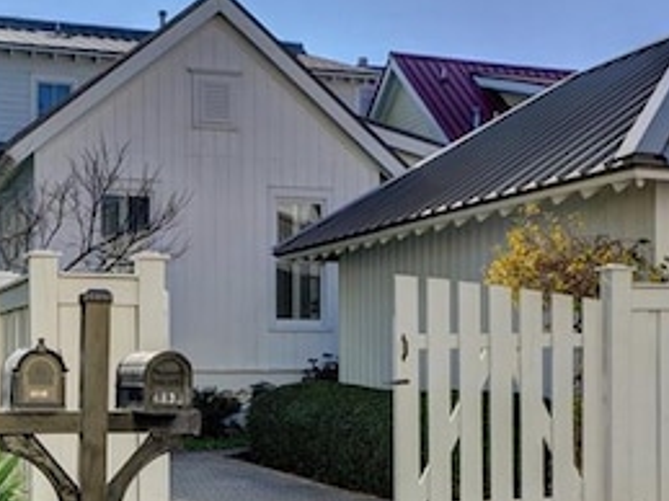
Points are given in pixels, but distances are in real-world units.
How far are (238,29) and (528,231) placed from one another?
9.97 m

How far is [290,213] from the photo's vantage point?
61.2 ft

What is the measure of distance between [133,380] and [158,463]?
197cm

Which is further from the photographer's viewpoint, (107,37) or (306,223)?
(107,37)

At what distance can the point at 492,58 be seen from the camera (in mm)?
28572

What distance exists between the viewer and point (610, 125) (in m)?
9.72

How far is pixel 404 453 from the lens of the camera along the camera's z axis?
722cm

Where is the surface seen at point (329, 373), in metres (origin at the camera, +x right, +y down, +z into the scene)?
(-0.08, 1.82, 16.80)

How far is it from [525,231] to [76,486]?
5.27 metres

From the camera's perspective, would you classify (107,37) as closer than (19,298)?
No

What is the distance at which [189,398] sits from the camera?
5041 mm

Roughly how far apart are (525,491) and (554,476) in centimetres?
23

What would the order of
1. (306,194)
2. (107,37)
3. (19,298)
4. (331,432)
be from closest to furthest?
(19,298) < (331,432) < (306,194) < (107,37)

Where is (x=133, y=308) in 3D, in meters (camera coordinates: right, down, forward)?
(-1.23, 0.36, 6.95)

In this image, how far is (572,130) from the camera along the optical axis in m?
10.6

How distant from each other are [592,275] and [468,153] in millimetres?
4996

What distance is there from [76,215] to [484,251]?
27.0 feet

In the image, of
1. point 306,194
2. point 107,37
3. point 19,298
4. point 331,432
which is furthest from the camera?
point 107,37

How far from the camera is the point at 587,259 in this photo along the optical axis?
8498 mm

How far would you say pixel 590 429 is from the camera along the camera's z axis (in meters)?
7.67

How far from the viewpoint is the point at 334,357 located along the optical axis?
1815 centimetres

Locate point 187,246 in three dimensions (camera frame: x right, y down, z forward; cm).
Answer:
(-228, -5, 1771)
